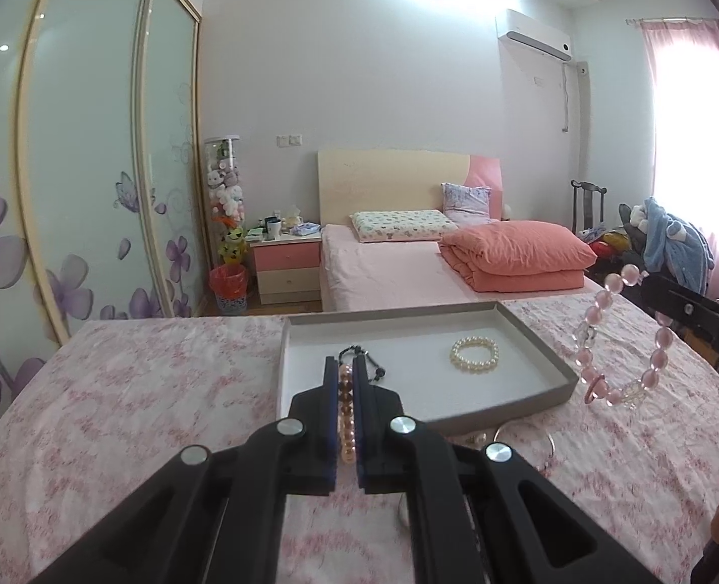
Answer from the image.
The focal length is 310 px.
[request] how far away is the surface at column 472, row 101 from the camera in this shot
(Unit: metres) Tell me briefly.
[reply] Depth: 2.05 metres.
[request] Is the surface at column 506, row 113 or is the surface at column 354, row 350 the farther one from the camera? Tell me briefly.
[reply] The surface at column 506, row 113, I'd say.
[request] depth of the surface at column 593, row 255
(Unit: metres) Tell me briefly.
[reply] About 1.20 metres from the camera.
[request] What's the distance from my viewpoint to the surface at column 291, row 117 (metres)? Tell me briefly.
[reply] That's 1.92 metres.
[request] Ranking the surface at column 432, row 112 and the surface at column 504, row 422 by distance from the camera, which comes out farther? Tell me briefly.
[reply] The surface at column 432, row 112.
